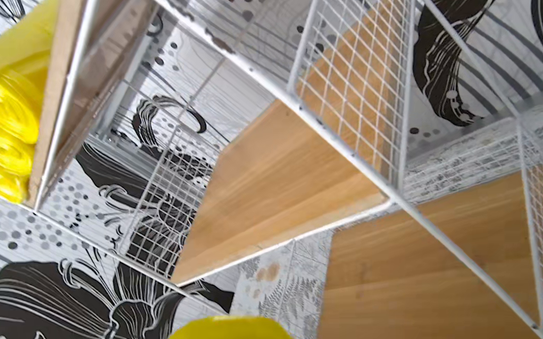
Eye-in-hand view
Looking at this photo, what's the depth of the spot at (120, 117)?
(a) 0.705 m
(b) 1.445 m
(a)
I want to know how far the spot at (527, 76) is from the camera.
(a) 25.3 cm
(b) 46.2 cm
(b)
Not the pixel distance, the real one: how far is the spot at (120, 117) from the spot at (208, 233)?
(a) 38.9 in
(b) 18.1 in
(b)
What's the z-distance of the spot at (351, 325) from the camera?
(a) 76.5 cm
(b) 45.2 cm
(b)
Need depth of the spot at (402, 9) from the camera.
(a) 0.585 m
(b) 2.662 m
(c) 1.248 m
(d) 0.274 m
(d)
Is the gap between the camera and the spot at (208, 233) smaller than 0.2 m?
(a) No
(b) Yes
(a)
